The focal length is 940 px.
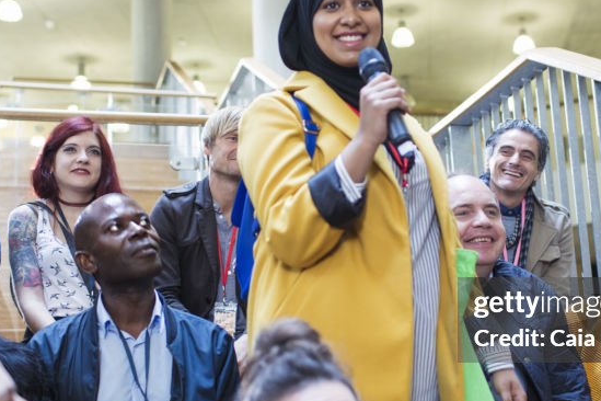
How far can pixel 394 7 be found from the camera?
13067 mm

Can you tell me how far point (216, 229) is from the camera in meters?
3.21

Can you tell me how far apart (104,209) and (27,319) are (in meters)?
0.66

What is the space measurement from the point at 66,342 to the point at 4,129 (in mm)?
4128

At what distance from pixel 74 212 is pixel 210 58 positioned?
12459 millimetres

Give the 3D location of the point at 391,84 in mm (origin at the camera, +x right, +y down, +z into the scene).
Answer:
(168, -213, 1732)

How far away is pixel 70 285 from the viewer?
10.4 ft

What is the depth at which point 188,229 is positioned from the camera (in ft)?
10.5

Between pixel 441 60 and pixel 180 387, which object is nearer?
pixel 180 387

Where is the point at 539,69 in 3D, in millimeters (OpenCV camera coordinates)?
(1037, -569, 4043)

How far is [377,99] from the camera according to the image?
1.71 m

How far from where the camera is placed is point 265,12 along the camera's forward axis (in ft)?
28.0

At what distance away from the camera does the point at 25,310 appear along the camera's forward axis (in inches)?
121

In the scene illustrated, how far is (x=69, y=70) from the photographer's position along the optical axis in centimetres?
1591

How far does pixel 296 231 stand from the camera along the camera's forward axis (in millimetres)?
1725

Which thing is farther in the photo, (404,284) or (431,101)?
(431,101)

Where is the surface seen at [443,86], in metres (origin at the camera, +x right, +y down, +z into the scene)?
(2.59, -2.06, 16.86)

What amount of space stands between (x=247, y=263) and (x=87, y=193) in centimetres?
133

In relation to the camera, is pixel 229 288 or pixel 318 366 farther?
pixel 229 288

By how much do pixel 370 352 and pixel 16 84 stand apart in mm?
7695

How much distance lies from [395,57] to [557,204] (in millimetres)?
11689

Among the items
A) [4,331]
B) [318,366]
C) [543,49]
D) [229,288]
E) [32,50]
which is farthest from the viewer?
[32,50]

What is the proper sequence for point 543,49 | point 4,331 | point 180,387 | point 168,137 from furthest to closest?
point 168,137 > point 4,331 > point 543,49 > point 180,387
